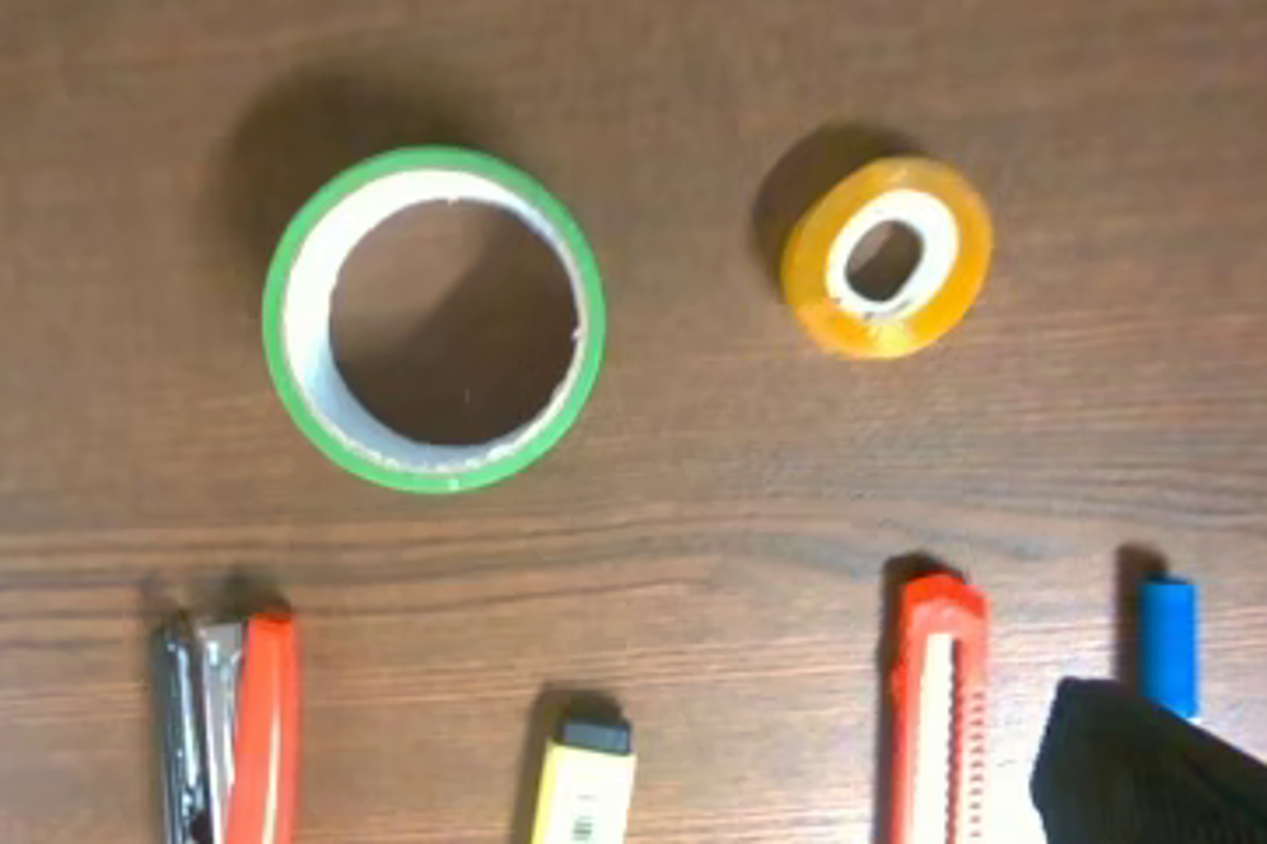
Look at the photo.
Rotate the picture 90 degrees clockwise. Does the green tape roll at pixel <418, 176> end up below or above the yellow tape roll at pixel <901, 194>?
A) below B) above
B) above
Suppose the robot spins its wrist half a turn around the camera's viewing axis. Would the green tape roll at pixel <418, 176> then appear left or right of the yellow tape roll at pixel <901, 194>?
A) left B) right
B) right
